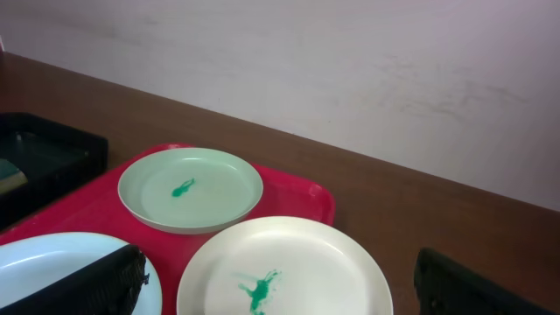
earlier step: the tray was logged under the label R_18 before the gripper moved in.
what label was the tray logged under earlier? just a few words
it was R_18

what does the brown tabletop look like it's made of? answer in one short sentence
it looks like dark wood or a wood-look laminate.

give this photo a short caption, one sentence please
three pale plates sit on and around a red tray on a dark brown table.

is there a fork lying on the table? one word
no

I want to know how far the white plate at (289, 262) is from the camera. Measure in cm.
31.1

